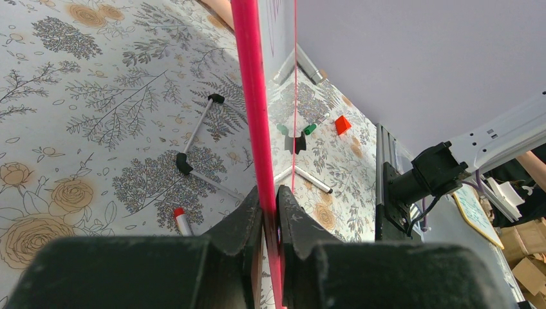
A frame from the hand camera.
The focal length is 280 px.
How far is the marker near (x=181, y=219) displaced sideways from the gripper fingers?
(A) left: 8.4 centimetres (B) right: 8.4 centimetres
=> (A)
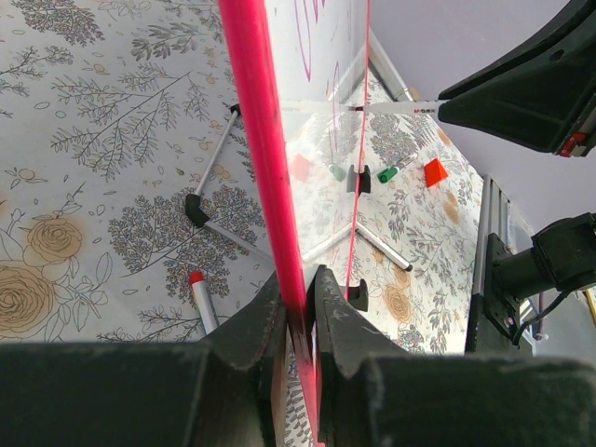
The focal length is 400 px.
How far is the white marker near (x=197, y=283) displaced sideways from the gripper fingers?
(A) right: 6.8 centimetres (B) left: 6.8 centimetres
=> (B)
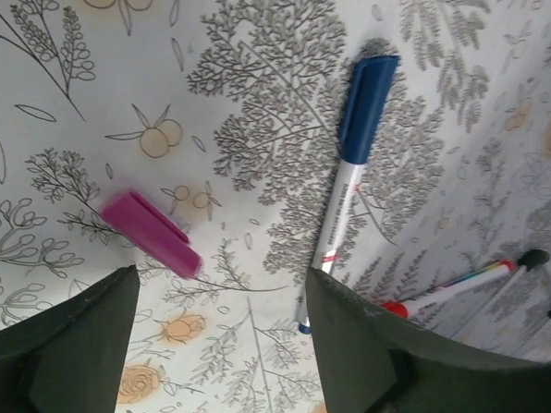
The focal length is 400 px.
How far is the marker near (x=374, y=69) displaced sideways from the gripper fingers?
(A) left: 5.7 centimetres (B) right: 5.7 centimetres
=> (B)
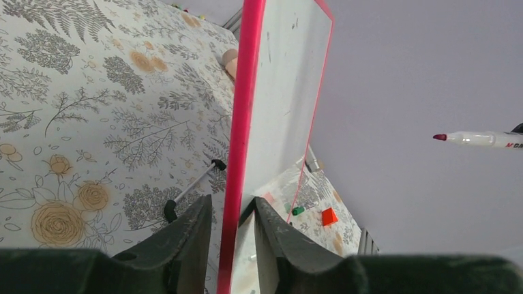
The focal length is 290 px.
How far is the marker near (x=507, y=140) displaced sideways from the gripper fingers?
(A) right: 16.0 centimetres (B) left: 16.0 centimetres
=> (A)
